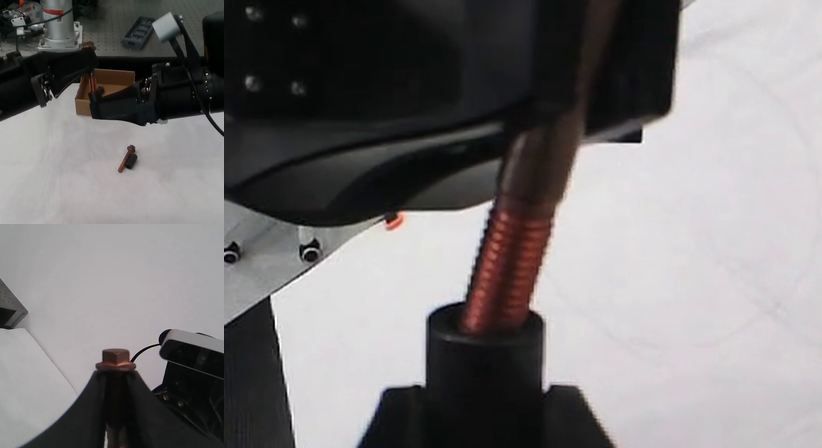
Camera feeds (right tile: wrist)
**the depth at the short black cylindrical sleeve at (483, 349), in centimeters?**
10.2 centimeters

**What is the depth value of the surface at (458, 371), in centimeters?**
10.3 centimeters

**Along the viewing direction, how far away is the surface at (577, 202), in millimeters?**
576 millimeters

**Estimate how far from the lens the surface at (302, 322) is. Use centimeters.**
62.5 centimeters

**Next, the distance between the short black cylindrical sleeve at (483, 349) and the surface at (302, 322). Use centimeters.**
55.7 centimeters

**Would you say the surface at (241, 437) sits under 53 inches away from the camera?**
yes

